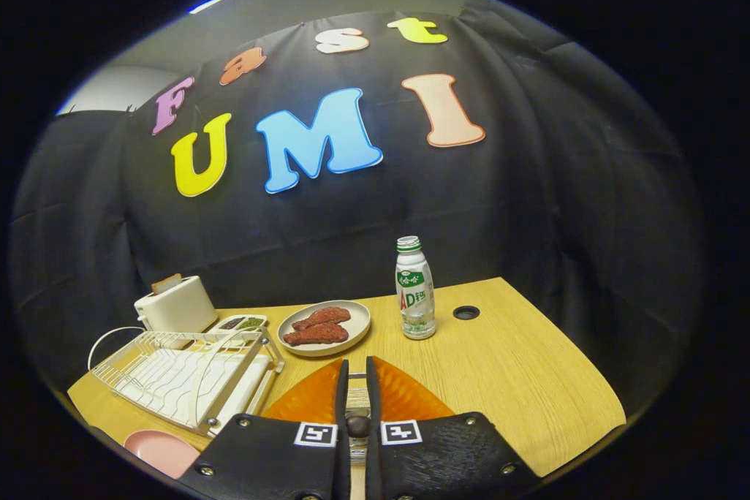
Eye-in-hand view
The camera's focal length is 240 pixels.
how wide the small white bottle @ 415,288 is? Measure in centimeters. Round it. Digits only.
6
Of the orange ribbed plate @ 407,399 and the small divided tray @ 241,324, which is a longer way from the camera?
small divided tray
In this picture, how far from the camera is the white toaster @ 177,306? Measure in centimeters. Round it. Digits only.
48
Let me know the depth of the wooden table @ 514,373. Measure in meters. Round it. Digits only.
0.24
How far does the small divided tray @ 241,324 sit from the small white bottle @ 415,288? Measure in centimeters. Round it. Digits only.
45
